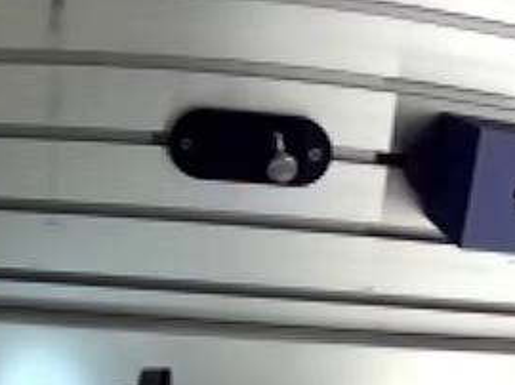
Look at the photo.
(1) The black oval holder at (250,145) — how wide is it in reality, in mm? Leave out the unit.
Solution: 45
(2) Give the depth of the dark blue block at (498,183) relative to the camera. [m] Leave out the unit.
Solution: 0.411
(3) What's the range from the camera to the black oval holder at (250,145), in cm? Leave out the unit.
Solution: 45.6
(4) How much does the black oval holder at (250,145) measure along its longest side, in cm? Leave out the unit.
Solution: 10.8
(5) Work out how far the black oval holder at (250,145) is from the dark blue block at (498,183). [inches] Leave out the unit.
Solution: 6.1
